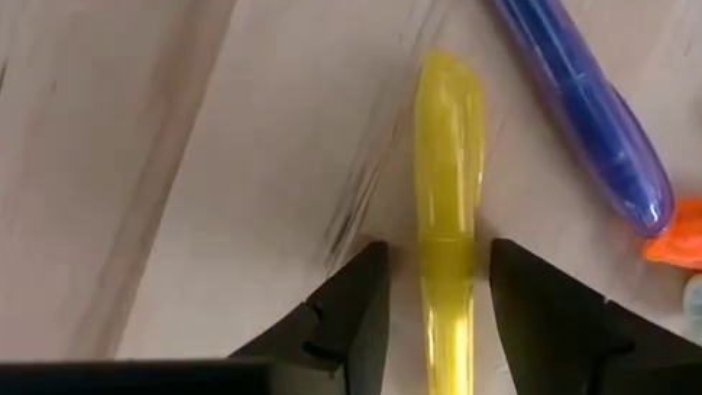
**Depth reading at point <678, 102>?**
About 9.2 centimetres

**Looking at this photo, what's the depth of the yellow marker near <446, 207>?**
About 9.6 centimetres

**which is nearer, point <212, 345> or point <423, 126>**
Point <423, 126>

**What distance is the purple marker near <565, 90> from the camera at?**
About 8.8 centimetres

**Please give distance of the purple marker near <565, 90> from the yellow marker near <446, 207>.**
About 3.3 centimetres

